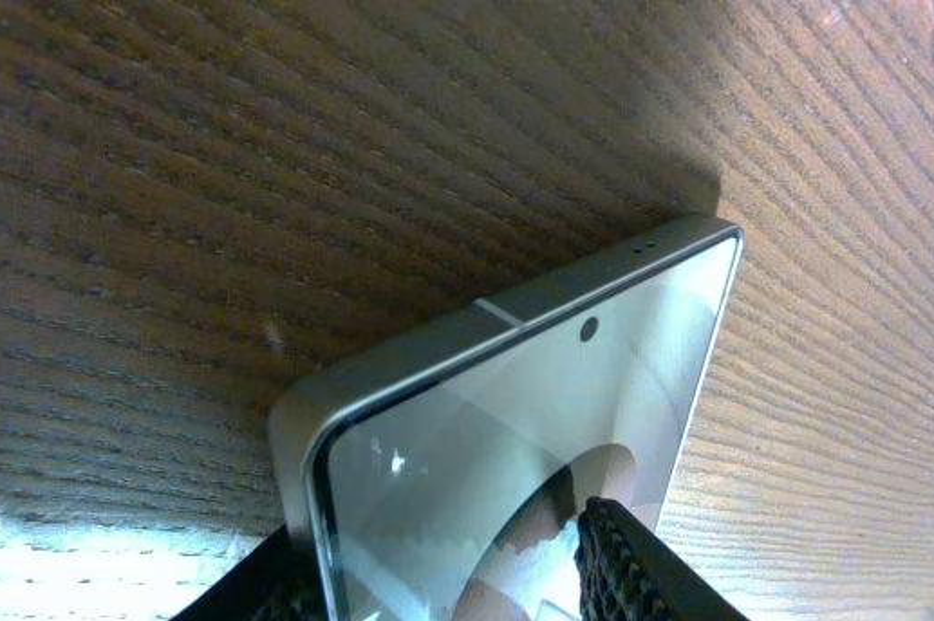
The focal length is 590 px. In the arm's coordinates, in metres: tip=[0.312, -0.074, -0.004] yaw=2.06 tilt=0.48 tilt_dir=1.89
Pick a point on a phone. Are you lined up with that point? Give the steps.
Phone: pixel (506, 414)
Spot straight below the gripper: (455, 533)
Offset right in the image ≈ 0.005 m
Offset up in the image ≈ 0.027 m
Image right, in the arm's axes = (cos(yaw), sin(yaw)) = (cos(2.06), sin(2.06)) = (-0.470, 0.883)
Image up, in the arm's axes = (-sin(yaw), cos(yaw)) = (-0.883, -0.470)
Move = offset right · image right + offset up · image up = 0.005 · (-0.470, 0.883) + 0.027 · (-0.883, -0.470) = (-0.026, -0.008) m
Target = tip + move = (0.312, -0.074) + (-0.026, -0.008) = (0.286, -0.082) m
Length of the move = √((-0.026)² + (-0.008)²) = 0.027 m
Lined up (within 0.02 m)? 0.027 ≥ 0.02, so no
